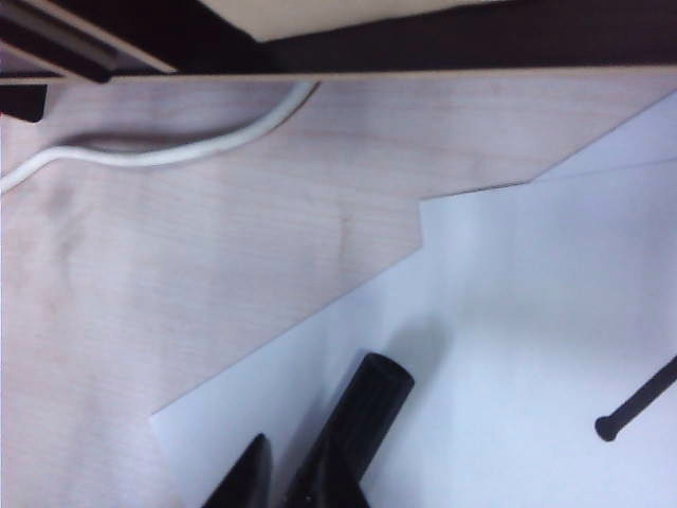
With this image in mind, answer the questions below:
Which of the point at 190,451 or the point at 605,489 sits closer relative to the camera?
the point at 605,489

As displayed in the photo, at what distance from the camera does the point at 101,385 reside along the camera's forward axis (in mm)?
173

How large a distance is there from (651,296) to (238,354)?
0.12 metres

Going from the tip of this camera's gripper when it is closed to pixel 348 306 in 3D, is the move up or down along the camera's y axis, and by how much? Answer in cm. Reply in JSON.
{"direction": "up", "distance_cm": 2.1}

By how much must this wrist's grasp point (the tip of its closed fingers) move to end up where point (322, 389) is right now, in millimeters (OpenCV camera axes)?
(2, 3, 47)

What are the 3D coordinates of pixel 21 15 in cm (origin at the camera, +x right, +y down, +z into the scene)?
(-6.1, -4.5, 9.1)

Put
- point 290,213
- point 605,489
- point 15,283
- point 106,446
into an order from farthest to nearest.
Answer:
point 15,283
point 106,446
point 290,213
point 605,489

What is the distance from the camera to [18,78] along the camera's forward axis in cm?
12.7

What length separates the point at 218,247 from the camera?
0.16 meters

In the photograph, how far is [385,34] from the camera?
94 millimetres

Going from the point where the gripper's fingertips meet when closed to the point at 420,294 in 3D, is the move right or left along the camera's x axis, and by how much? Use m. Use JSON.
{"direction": "right", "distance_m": 0.030}

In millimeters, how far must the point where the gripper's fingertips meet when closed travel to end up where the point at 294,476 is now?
46

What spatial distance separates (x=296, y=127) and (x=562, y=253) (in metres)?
0.09

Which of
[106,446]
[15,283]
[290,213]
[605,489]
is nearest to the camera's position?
[605,489]

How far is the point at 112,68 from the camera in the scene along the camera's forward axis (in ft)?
0.37

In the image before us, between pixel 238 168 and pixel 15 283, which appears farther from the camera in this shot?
pixel 15 283

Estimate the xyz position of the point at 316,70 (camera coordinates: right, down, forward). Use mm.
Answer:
(-6, -38, 100)

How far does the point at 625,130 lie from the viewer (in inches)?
4.59

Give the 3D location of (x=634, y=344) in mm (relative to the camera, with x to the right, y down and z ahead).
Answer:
(68, 22, 114)

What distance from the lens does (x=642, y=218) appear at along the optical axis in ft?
0.38

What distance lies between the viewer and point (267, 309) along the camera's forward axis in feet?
0.49

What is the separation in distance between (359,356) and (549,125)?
80 mm

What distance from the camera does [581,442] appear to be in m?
0.12

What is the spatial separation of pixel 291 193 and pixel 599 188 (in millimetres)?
85

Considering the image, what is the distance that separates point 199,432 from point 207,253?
5.8cm

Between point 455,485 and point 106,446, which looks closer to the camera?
point 455,485
